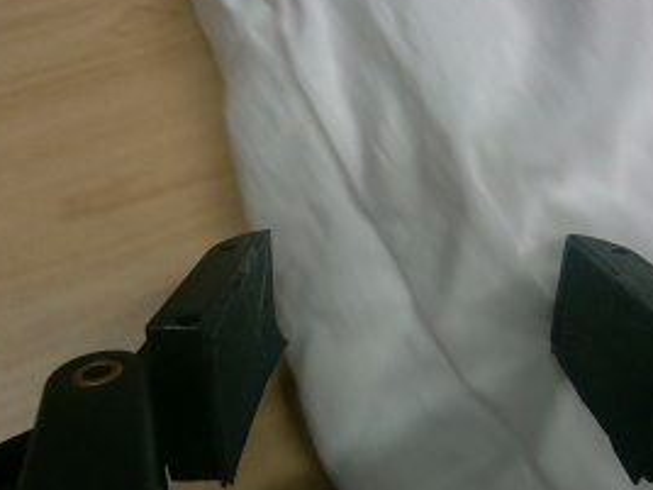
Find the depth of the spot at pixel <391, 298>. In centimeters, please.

9.9cm

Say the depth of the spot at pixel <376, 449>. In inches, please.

3.4in

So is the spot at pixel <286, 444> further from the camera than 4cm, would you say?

yes

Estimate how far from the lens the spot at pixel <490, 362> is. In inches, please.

3.6in

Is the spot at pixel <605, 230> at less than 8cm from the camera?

no

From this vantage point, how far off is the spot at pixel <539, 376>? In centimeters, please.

9.0cm

